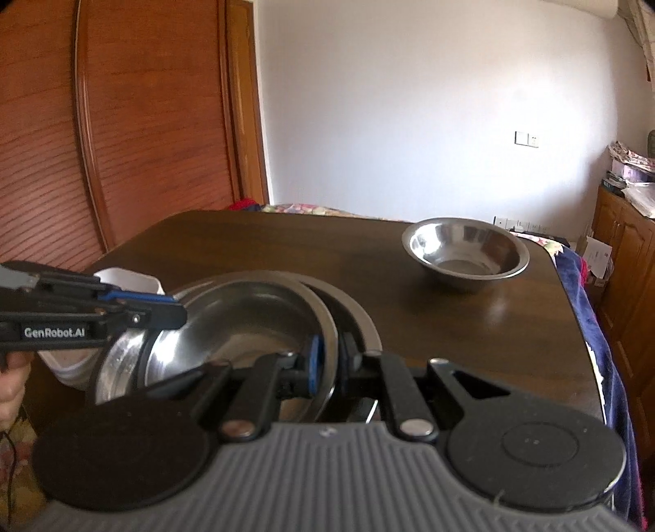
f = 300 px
Operator: In this image, which is closer: the steel bowl @ (x=246, y=323) or the slatted wooden door @ (x=123, y=143)?
Robot: steel bowl
Operator: So how far away from us is the spot at (x=204, y=330) in this picture? (in metres) No need to be exact. Leave out the unit.
Robot: 0.16
Operator: How far off is the spot at (x=177, y=282) from the slatted wooden door @ (x=123, y=143)? (in metres) No need to be exact. Leave out the unit.
Robot: 0.79
Operator: Which is farther out, the spot at (x=177, y=282) or the spot at (x=285, y=289)?
Robot: spot at (x=177, y=282)
